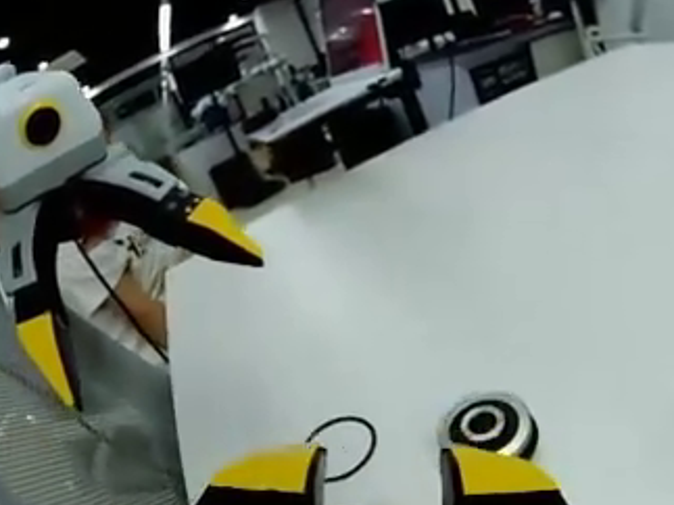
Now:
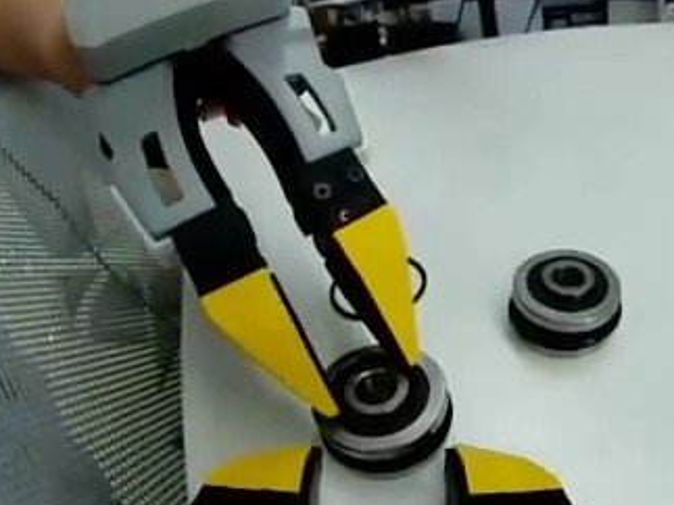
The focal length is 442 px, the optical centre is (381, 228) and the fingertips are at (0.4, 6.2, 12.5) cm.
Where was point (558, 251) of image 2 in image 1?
[478, 397]
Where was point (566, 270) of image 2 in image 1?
[482, 416]
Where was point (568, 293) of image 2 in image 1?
[485, 438]
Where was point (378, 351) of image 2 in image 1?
out of view
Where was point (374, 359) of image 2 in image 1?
out of view
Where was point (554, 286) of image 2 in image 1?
[472, 436]
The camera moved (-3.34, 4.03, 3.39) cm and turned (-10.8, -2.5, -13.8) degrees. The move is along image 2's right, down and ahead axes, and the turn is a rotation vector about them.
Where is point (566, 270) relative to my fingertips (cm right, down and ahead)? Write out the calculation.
In image 1: (482, 416)
Lens distortion: large, but it has little effect on this depth
Without the rotation = (482, 416) rotated by (10.8, 2.5, 13.8) degrees = (460, 345)
Parallax in x = 460 - 566 = -106 px
Pixels from centre = 460 - 381 = 79 px
Depth = (focal length * move right - pixels from centre * move ahead) / parallax = (442 * (-3.34) - 79 * 3.39) / (-106) = (-1476.28 - 267.81) / (-106) = -1744.09 / (-106) = 16.5 cm
Right of the camera ≈ 7.4 cm
Down from the camera ≈ 1.6 cm
Offset = (right, down, depth) - fingertips = (7.4, 1.6, 16.5) - (0.4, 6.2, 12.5) = (7.0, -4.6, 4.0) cm
Is that point where the fingertips would close? no
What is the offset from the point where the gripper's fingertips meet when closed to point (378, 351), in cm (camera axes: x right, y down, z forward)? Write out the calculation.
In image 1: out of view, so can't triangulate
Depth ≈ 13.8 cm
Right of the camera = (x - centre x) * depth / focal length = (378 - 381) * 13.8 / 442 = -0.1 cm
Down from the camera = (y - centre y) * depth / focal length = (351 - 228) * 13.8 / 442 = 3.8 cm
Offset = (right, down, depth) - fingertips = (-0.1, 3.8, 13.8) - (0.4, 6.2, 12.5) = (-0.5, -2.4, 1.3) cm
Is that point where the fingertips would close? no
